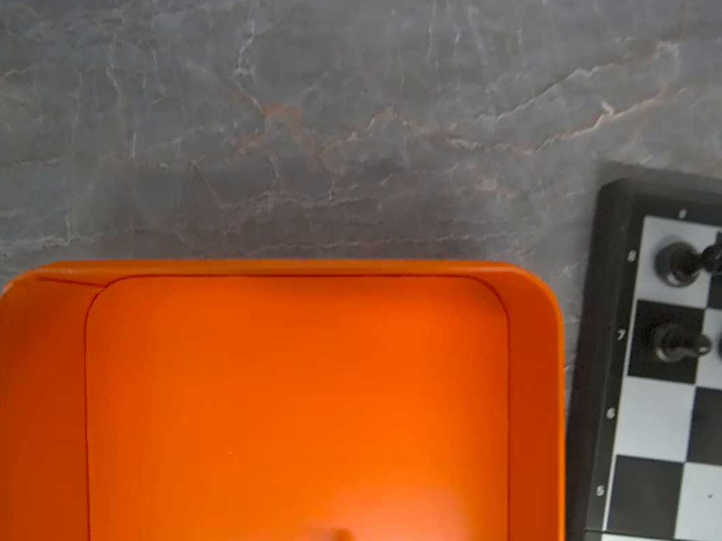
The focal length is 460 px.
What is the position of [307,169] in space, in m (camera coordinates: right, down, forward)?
(-0.023, -0.040, 0.212)

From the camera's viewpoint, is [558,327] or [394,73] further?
[394,73]

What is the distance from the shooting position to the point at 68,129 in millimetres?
211

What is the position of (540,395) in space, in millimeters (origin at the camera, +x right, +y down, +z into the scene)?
(66, 43, 164)

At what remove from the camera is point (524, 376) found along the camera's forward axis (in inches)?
7.19

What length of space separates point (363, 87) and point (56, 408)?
0.175 meters

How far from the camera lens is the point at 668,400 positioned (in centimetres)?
19.1

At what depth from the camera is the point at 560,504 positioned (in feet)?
0.473

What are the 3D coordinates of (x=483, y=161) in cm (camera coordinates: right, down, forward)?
(5.6, -4.5, 21.5)

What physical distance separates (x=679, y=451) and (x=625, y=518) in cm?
3.6

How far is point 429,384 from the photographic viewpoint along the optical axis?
201 mm

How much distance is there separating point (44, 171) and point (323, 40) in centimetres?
13.0

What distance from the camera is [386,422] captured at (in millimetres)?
199

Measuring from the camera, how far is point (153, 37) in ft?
0.706

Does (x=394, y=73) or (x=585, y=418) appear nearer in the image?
(x=585, y=418)

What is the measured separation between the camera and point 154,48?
0.704 feet

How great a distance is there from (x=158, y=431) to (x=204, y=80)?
0.143m

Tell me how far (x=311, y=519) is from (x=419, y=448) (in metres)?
0.056

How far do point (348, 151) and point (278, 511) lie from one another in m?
0.152

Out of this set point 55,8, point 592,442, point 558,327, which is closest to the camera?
point 558,327

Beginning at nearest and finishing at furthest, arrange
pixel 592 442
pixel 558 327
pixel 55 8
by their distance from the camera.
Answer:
pixel 558 327
pixel 592 442
pixel 55 8

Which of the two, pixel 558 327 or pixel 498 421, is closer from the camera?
pixel 558 327

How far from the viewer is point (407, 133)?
0.215m
